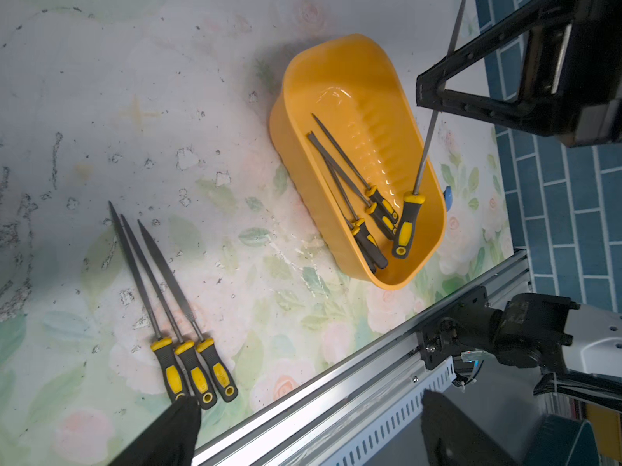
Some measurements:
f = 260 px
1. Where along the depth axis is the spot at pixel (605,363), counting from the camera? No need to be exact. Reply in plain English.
Roughly 11 inches.
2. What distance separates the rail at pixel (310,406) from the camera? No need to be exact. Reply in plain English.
12 inches.
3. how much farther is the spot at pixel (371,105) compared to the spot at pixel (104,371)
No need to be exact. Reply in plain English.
Just about 5 inches.
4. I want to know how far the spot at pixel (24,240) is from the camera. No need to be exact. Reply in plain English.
That's 7 inches.
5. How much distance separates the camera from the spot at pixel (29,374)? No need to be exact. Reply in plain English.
7 inches or so.
